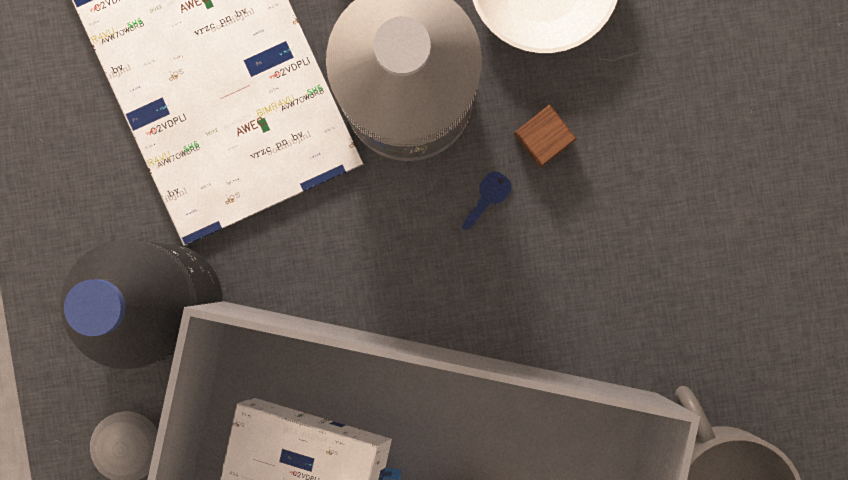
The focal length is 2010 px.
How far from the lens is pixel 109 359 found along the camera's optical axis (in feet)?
3.823

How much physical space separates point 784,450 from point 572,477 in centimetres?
14.5

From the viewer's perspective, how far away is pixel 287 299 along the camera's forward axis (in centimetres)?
136.4

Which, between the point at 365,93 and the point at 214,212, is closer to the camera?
the point at 365,93

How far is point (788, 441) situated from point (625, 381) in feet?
0.386

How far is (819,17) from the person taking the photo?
136.6cm

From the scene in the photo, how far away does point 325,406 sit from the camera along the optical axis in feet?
4.462

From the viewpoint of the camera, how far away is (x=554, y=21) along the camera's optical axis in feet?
4.468

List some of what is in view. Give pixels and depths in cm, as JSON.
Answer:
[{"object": "cube", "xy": [544, 136], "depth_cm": 133.6}, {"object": "ball", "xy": [123, 446], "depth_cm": 131.6}]

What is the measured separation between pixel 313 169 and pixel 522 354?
18.9 centimetres

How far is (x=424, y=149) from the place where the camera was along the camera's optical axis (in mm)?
1260

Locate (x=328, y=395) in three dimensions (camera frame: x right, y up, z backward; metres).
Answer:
(-0.065, -0.105, -1.360)

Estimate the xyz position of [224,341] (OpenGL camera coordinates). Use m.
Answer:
(-0.135, -0.069, -1.361)

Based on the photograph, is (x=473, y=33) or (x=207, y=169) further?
(x=207, y=169)

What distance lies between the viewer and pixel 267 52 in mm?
1356

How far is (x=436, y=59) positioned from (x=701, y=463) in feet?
1.345

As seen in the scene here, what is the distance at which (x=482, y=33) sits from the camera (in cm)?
136.7
